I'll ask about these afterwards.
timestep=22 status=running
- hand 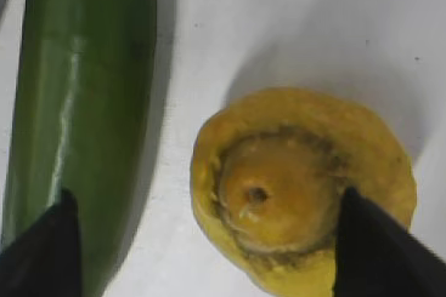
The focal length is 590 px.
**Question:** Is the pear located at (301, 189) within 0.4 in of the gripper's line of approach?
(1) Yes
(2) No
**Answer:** 2

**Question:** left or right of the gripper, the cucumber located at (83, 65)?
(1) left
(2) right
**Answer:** 1

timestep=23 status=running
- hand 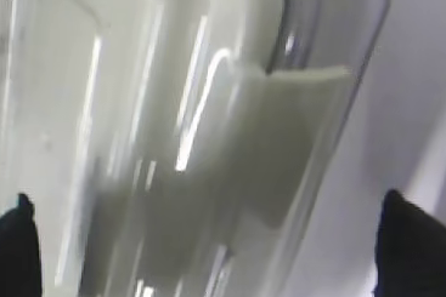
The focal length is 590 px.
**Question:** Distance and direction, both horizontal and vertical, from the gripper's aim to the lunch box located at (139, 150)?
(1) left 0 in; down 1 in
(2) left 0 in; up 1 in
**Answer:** 2

